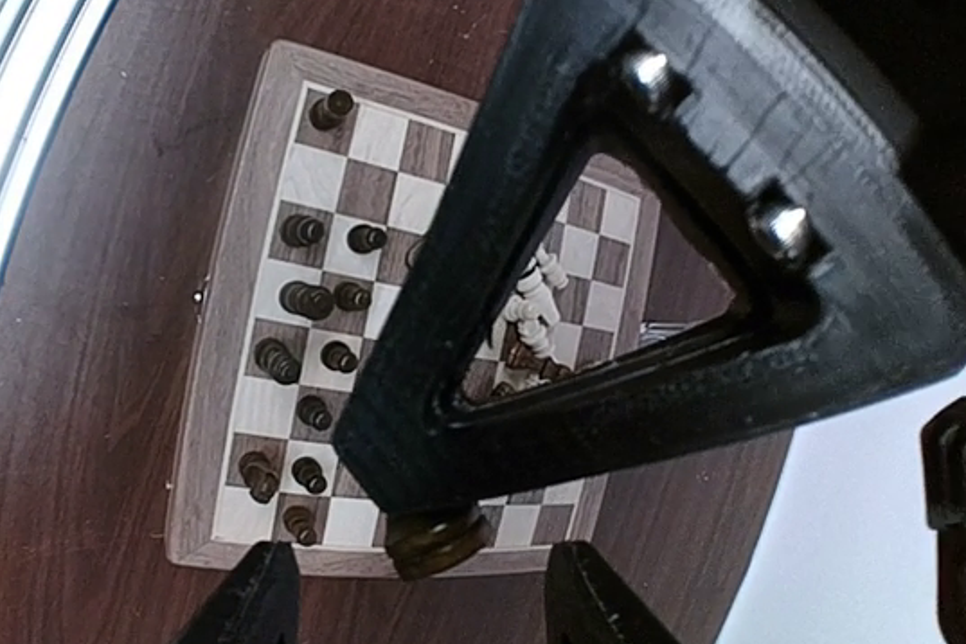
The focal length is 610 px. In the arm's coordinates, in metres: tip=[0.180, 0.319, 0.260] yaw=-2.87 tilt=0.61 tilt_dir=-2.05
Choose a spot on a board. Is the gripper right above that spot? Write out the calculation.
Board: at (376, 171)
Going straight down, the gripper lands at: (228, 367)
Error right in the image ≈ 0.081 m
Error up in the image ≈ 0.100 m
Image right, in the arm's axes = (cos(yaw), sin(yaw)) = (cos(-2.87), sin(-2.87)) = (-0.963, -0.268)
Image up, in the arm's axes = (-sin(yaw), cos(yaw)) = (0.268, -0.963)
Move = error right × image right + error up × image up = 0.081 × (-0.963, -0.268) + 0.100 × (0.268, -0.963) = (-0.051, -0.118) m
Target = tip + move = (0.180, 0.319) + (-0.051, -0.118) = (0.129, 0.201) m
Length of the move = √((-0.051)² + (-0.118)²) = 0.129 m
Lined up (within 0.02 m)? 0.129 ≥ 0.02, so no
